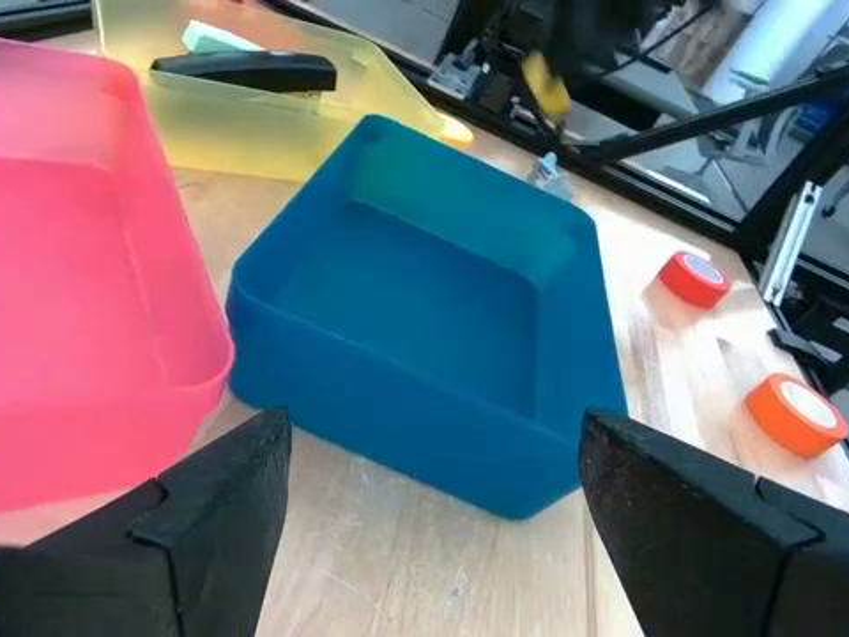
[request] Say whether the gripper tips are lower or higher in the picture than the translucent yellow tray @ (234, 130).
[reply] lower
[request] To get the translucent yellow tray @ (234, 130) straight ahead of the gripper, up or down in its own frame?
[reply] up
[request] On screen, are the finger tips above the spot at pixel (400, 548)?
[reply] yes
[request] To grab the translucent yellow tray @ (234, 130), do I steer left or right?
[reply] left
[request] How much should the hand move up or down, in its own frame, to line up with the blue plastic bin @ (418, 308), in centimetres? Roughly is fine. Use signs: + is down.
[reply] 6
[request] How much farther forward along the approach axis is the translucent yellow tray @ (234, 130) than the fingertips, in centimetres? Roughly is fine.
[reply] 32
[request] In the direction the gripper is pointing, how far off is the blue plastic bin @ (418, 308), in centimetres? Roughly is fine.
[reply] 27
